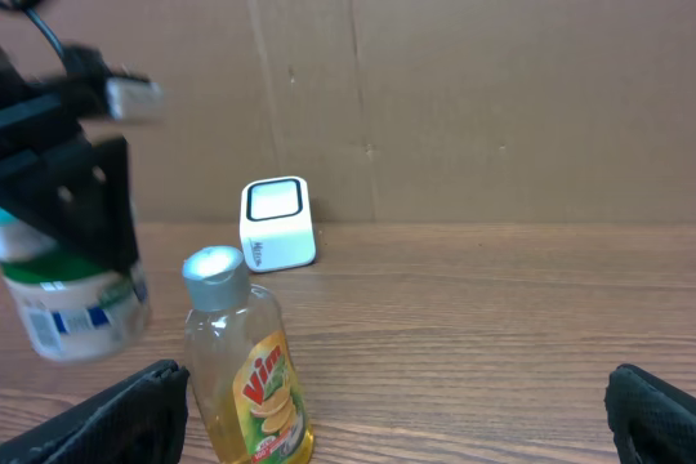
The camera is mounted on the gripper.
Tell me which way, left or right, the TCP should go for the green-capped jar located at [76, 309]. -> Left
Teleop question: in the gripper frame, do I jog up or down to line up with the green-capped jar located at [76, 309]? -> Down
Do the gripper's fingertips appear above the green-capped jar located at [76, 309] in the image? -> No
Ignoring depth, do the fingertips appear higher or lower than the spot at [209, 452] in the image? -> Higher
